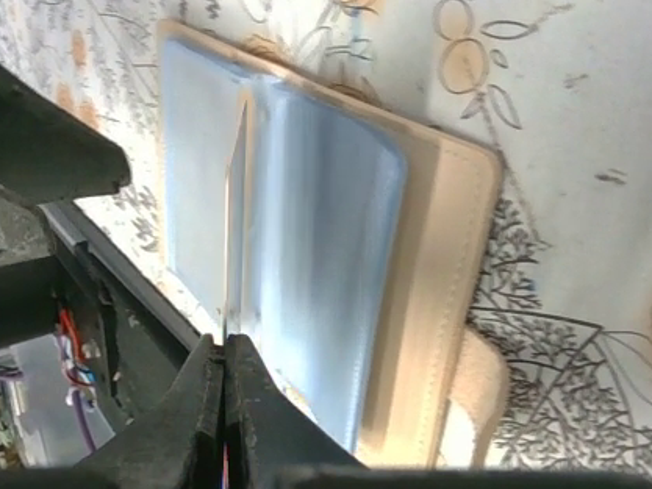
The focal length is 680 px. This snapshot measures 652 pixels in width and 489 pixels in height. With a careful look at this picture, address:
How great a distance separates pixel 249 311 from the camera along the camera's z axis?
235mm

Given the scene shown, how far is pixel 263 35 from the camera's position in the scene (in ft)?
0.668

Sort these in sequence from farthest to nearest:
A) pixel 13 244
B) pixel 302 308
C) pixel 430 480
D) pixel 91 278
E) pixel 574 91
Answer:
pixel 91 278 → pixel 302 308 → pixel 13 244 → pixel 574 91 → pixel 430 480

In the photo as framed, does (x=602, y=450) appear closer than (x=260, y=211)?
Yes

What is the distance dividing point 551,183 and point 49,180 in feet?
0.516

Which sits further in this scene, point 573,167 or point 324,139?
point 324,139

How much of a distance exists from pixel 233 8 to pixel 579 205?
0.128 m

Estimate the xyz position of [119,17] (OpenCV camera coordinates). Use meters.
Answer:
(-0.090, -0.098, 0.285)

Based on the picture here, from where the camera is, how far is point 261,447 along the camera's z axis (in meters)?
0.081

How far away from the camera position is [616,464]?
0.463 ft

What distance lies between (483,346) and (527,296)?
17 mm

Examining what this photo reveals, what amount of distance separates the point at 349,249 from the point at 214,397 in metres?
0.085

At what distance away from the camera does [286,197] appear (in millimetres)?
198

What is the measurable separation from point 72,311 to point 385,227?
13.03 inches

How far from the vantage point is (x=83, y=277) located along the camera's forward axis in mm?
412

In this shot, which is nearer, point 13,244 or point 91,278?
point 13,244

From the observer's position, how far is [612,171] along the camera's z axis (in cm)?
12.8

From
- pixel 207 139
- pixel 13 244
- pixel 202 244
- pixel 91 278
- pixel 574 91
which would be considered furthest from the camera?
pixel 91 278

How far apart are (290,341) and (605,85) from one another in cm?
12.2

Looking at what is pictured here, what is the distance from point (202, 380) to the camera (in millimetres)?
107

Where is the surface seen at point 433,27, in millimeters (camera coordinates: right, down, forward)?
(23, -47, 152)

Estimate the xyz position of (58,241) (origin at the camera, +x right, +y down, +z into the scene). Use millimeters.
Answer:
(-180, -2, 434)

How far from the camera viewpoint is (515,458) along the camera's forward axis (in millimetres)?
163
